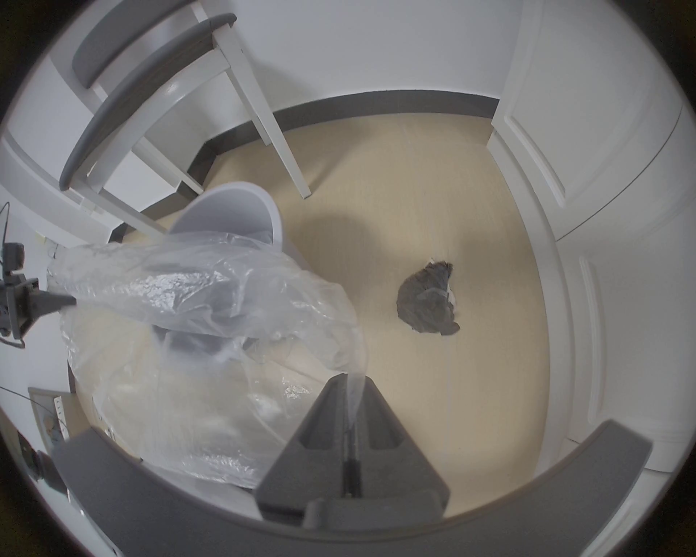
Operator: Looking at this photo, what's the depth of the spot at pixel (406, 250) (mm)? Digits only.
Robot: 394
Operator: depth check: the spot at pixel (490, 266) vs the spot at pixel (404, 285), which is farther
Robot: spot at pixel (490, 266)
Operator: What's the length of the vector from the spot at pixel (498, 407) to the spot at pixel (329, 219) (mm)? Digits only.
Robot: 571
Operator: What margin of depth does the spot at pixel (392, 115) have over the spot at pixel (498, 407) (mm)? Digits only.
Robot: 266
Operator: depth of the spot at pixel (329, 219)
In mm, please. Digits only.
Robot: 446
